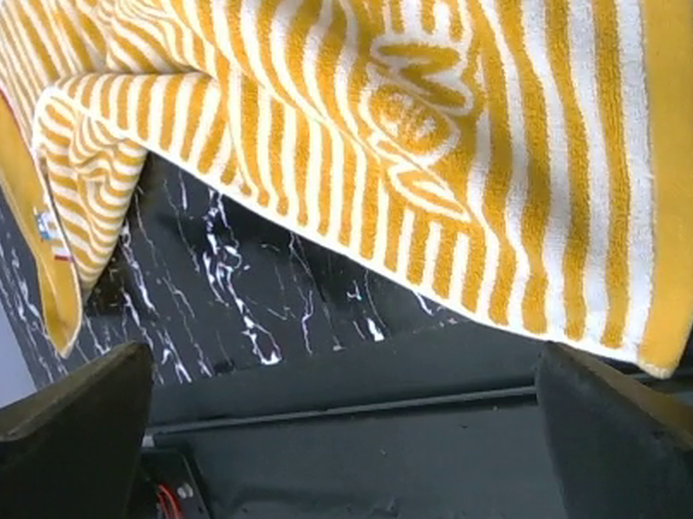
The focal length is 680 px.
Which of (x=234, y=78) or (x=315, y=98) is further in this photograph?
(x=234, y=78)

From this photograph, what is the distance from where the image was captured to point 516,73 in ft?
0.845

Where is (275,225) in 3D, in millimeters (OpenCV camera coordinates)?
(-41, -19, 396)

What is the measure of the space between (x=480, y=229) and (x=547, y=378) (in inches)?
5.87

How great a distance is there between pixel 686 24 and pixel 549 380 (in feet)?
0.458

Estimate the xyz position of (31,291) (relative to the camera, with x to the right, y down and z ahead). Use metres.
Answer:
(-0.341, 0.035, 0.728)

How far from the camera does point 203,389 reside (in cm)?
52.1

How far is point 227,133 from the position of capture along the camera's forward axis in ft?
1.294

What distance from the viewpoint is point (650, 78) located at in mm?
224

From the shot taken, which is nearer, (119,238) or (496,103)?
(496,103)

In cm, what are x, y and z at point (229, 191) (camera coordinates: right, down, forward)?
(-6.9, -4.0, 40.1)

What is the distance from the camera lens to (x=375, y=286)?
351mm

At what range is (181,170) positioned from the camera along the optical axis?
1.476 ft

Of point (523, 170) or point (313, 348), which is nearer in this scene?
point (523, 170)

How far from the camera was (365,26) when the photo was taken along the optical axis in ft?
0.955

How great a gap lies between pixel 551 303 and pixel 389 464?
6.19 inches

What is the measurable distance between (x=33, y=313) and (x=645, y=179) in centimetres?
68.8

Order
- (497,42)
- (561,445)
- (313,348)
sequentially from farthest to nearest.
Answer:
1. (313,348)
2. (497,42)
3. (561,445)

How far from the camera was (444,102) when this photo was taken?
0.917 ft

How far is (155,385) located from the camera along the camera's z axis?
0.580 meters

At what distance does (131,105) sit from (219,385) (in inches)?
8.34

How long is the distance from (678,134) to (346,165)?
159 millimetres

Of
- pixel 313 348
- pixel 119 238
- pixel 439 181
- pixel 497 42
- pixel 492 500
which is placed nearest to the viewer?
pixel 497 42
